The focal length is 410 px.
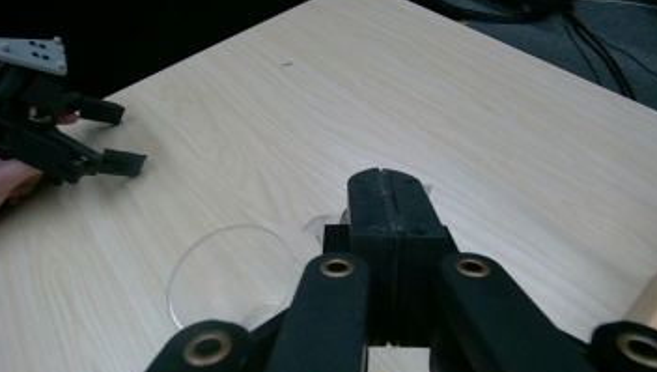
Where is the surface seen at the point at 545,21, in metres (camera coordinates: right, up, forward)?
(0.876, 0.662, 1.573)

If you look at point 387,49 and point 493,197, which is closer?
point 493,197

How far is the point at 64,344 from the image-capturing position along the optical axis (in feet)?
1.015

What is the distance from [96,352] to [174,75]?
0.336 metres

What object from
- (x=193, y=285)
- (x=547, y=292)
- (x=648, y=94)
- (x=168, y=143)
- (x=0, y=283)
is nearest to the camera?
(x=193, y=285)

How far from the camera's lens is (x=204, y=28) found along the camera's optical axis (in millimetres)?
809

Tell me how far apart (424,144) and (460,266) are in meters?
0.335

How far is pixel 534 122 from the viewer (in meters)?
0.400

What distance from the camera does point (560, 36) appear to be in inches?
59.40

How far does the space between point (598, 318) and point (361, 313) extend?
11.61 inches

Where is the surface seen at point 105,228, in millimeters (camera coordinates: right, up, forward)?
(-200, -38, 372)

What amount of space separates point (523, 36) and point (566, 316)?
1.541 m

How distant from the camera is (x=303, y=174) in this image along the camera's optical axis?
15.28 inches

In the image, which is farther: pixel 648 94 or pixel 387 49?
pixel 648 94

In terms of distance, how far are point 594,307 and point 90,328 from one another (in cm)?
37.2

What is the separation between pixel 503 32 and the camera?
1.558 m

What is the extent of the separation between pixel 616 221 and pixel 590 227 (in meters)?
0.023

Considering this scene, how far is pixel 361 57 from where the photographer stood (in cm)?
49.9

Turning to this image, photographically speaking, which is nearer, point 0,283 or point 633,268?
point 633,268

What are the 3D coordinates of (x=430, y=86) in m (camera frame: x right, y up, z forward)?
(0.115, 0.112, 0.450)

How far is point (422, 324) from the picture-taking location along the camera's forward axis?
0.082 m

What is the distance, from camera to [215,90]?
485 millimetres

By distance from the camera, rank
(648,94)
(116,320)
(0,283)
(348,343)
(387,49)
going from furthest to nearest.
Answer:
(648,94) > (387,49) > (0,283) > (116,320) > (348,343)
